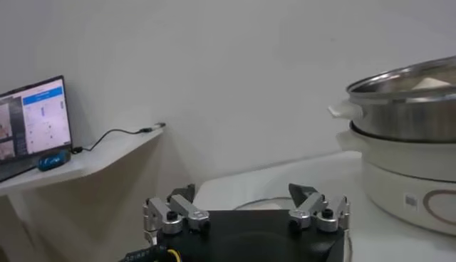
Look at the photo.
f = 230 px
> Can you tell me whether the monitor located at (35, 133) or the handle located at (345, 110) is closer to the camera?
A. the handle
B. the monitor
A
